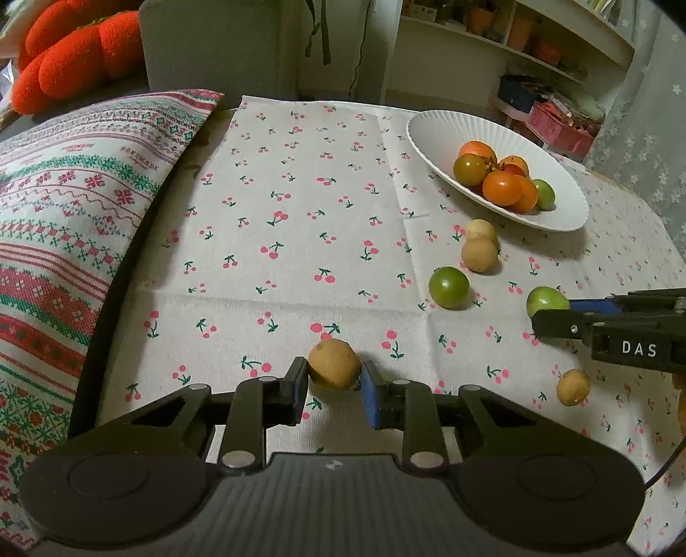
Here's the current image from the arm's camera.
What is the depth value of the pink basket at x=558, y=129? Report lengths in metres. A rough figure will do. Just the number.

0.84

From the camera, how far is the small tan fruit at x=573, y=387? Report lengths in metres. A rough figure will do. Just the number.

0.16

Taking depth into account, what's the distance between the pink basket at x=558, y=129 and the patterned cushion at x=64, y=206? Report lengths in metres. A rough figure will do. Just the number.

1.33

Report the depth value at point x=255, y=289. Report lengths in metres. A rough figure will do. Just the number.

0.20

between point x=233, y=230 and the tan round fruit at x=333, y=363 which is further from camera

point x=233, y=230

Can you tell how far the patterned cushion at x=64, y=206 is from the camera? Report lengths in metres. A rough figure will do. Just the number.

0.15

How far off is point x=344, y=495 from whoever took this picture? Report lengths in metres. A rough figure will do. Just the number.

0.05

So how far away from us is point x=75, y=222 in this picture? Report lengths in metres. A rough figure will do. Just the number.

0.15

